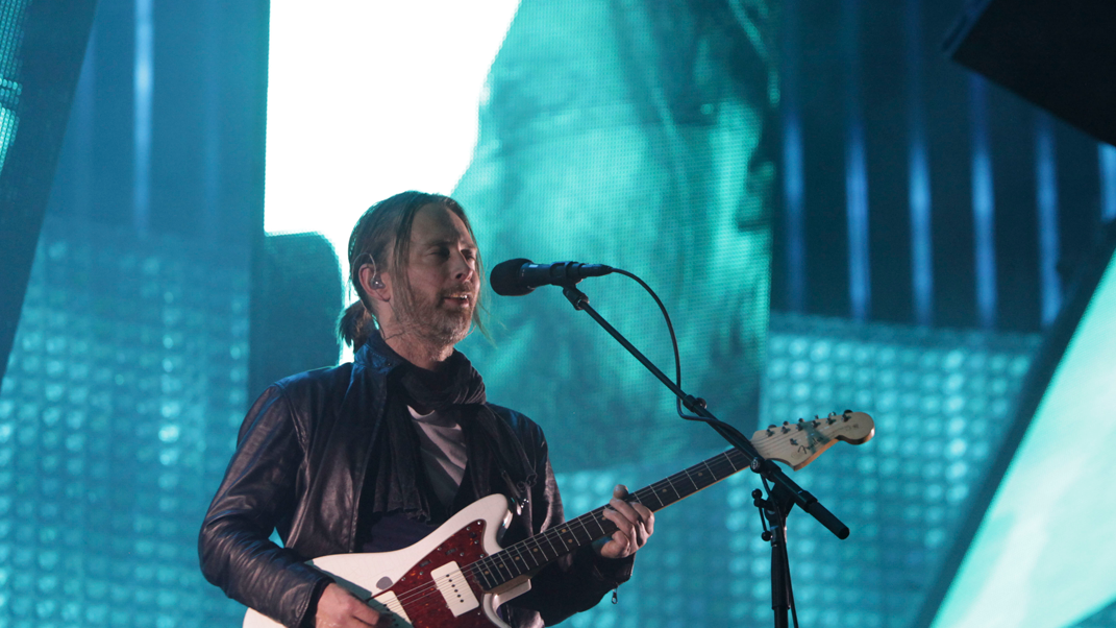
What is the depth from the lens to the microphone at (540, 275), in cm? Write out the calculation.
Opposite edges: (490, 273), (610, 273)
Real size across the view ≈ 17.5 cm
Size in pixels = 610 - 490 = 120 px
Focal length ≈ 4410 px
Depth = focal length · real size / size in pixels = 4410 · 17.5 / 120 = 643.1 cm
